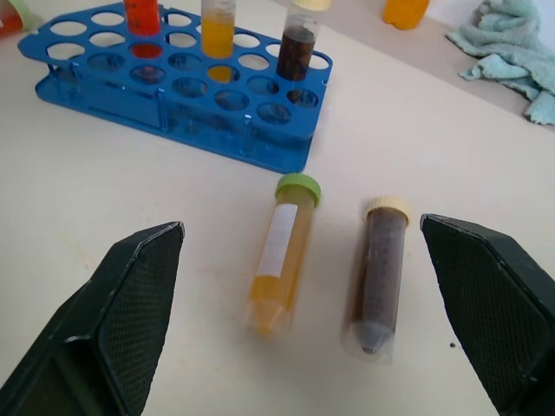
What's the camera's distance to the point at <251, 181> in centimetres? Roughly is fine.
28
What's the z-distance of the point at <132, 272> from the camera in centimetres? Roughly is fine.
7
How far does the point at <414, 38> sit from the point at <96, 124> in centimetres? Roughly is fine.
47
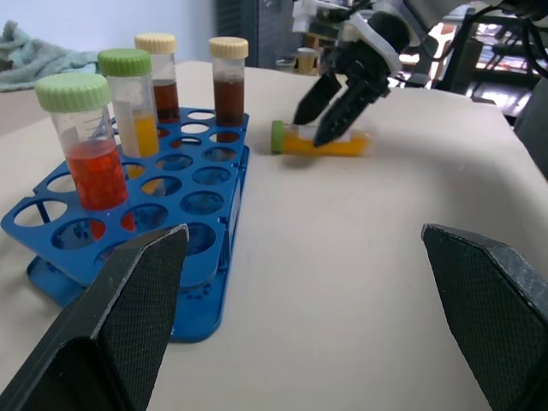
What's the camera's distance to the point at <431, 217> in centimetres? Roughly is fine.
29
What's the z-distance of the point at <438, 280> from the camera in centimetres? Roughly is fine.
9
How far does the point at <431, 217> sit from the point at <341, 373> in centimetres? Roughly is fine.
17
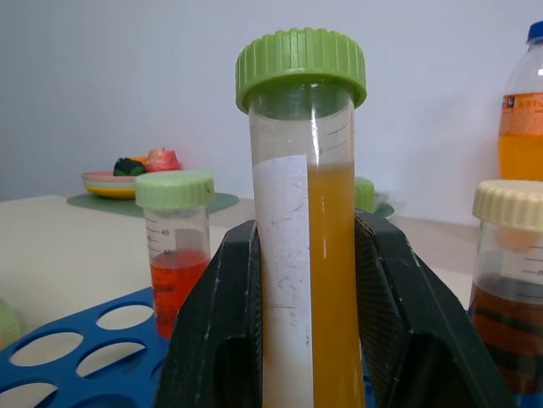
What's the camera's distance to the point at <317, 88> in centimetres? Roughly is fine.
8
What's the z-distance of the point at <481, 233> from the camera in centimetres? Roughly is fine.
14
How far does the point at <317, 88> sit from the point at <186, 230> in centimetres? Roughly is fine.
10
